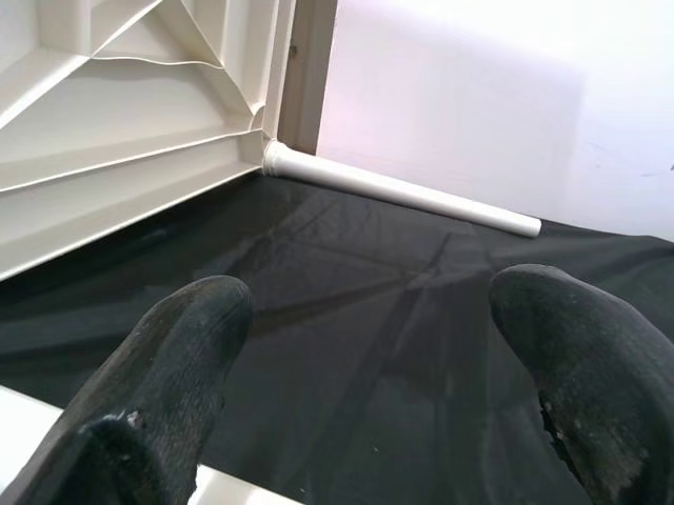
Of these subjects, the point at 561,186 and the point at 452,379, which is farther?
the point at 561,186

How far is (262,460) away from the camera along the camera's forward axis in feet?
0.658

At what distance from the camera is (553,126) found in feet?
2.086

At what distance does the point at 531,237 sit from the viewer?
1.889 feet

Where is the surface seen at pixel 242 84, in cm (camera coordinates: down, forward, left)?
(-16.8, 44.2, 9.7)

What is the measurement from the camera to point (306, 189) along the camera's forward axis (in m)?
0.568

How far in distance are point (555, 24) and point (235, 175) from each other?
0.494 m

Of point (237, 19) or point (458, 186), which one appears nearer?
point (237, 19)

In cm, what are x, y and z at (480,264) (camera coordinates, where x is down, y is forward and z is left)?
(1.9, 45.8, -15.6)

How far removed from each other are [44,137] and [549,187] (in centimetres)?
65.0

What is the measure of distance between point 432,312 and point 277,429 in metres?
0.173

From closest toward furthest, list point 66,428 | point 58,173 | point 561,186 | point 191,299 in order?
1. point 66,428
2. point 191,299
3. point 58,173
4. point 561,186

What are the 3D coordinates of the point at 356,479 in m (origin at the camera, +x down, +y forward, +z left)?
(0.110, 0.200, -0.010)

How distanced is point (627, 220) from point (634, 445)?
2.352 ft

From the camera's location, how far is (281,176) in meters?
0.587

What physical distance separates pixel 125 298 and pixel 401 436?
0.196 meters

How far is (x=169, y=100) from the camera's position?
0.331 meters

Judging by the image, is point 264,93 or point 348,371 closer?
point 348,371

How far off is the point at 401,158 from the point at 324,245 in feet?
1.023

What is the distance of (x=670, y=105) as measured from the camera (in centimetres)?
60.1

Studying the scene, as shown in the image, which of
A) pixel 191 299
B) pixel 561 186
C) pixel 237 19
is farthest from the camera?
pixel 561 186

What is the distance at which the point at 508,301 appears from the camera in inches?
3.67

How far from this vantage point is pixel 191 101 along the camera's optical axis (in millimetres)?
362
